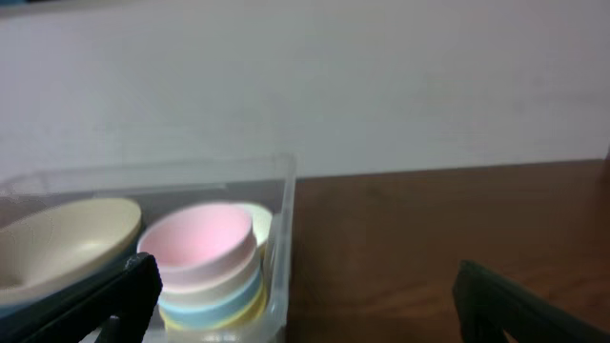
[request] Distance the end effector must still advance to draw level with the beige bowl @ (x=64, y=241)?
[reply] about 23.7 cm
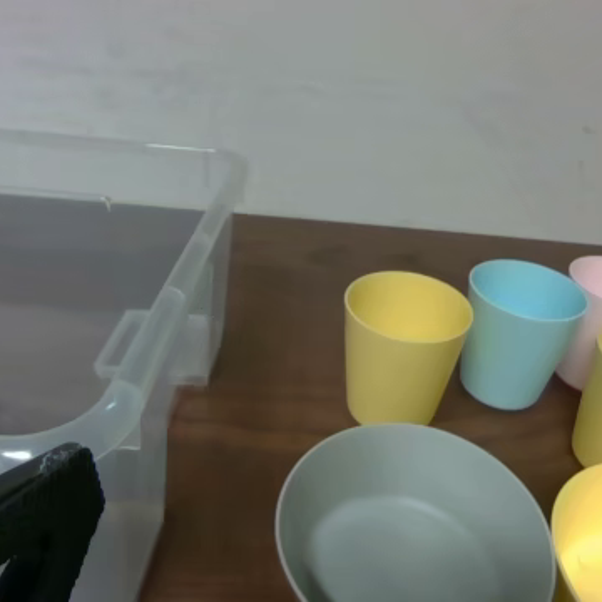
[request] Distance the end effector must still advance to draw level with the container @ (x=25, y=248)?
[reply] about 28.1 cm
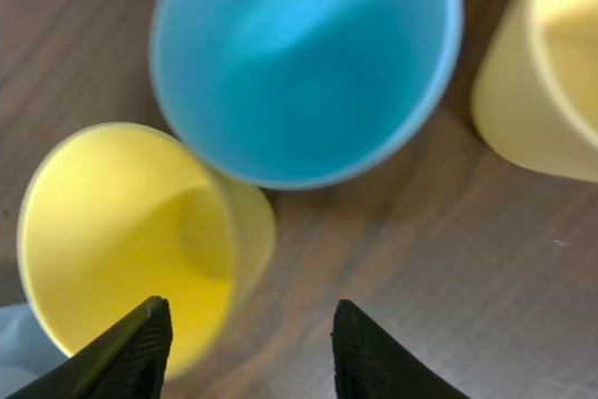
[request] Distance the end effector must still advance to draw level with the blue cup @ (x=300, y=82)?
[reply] about 10.6 cm
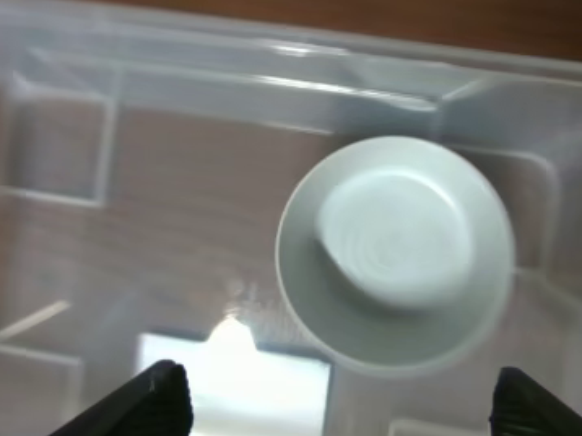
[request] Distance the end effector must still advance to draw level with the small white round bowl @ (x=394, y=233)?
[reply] about 20.2 cm
